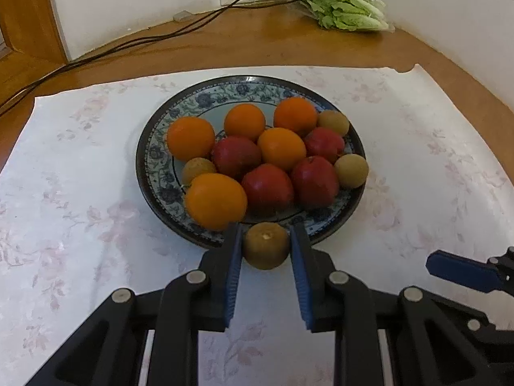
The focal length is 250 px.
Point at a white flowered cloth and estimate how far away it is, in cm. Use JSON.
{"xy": [71, 230], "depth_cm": 14.0}
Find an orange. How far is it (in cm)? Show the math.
Location: (214, 199)
Endpoints: (189, 188), (244, 216)
Span in pixels = √((244 − 189)² + (216 − 188)²) = 62 px
Physical span ≈ 3.5 cm
Depth = focal length × physical span / span in pixels = 250 × 3.5 / 62 = 14.1 cm
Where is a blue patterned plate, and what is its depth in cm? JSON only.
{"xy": [209, 100], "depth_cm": 22.3}
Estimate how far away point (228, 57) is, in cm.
31.6
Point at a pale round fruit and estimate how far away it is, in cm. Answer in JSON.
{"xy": [266, 246], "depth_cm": 10.8}
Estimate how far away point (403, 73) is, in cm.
33.2
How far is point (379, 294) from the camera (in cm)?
7.1
